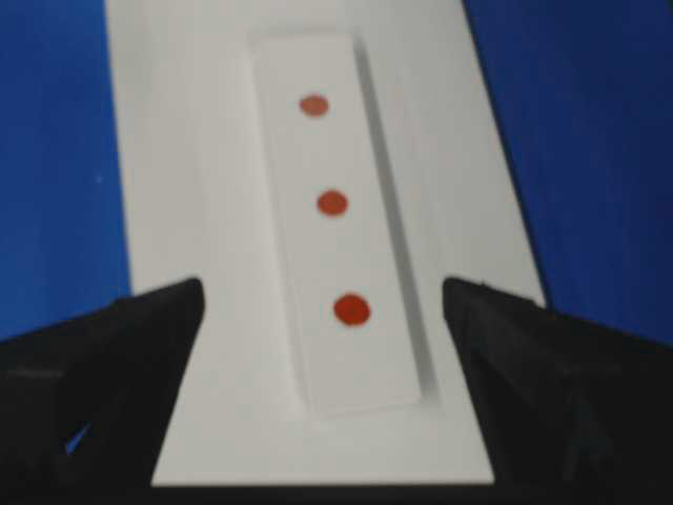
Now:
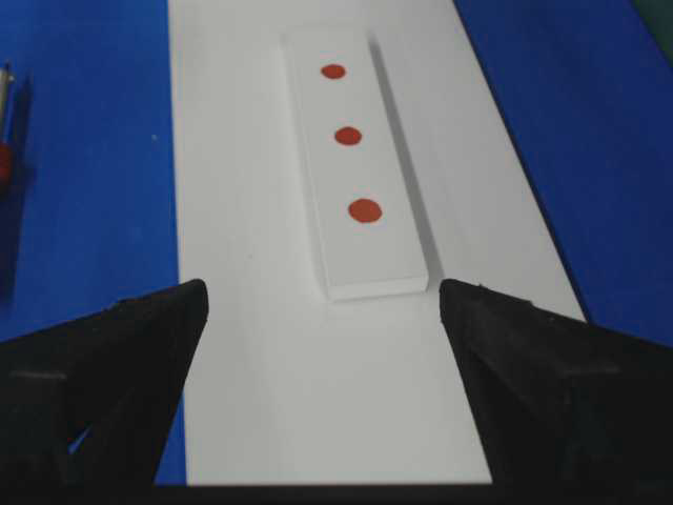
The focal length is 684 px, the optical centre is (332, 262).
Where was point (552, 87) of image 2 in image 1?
[562, 117]
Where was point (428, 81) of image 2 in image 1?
[422, 105]
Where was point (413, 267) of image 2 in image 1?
[406, 387]
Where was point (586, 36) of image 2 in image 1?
[603, 41]
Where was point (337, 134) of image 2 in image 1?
[319, 199]
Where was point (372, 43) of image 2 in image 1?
[358, 49]
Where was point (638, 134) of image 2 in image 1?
[653, 186]
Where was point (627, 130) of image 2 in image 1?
[641, 181]
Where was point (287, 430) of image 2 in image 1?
out of view
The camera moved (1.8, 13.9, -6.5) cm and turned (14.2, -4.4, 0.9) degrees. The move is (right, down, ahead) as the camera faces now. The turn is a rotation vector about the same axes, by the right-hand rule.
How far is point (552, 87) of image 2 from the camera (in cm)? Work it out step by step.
Same point in image 1: (562, 117)
Lens distortion: small
With the camera's turn undone = (562, 117) rotated by (-14.2, 4.4, -0.9) degrees = (615, 283)
Disparity in y = 283 - 87 = 196 px
Pixels from centre = 283 - 262 = 21 px
Depth = (focal length * move down - pixels from centre * move ahead) / disparity = (684 * 13.9 - 21 * (-6.5)) / 196 = (9507.6 - (-136.5)) / 196 = 9644.1 / 196 = 49.2 cm
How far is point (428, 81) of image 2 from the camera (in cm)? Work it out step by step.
Same point in image 1: (422, 105)
Lens distortion: small
With the camera's turn undone = (422, 105) rotated by (-14.2, 4.4, -0.9) degrees = (472, 275)
Disparity in y = 275 - 81 = 194 px
Pixels from centre = 275 - 262 = 13 px
Depth = (focal length * move down - pixels from centre * move ahead) / disparity = (684 * 13.9 - 13 * (-6.5)) / 194 = (9507.6 - (-84.5)) / 194 = 9592.1 / 194 = 49.4 cm
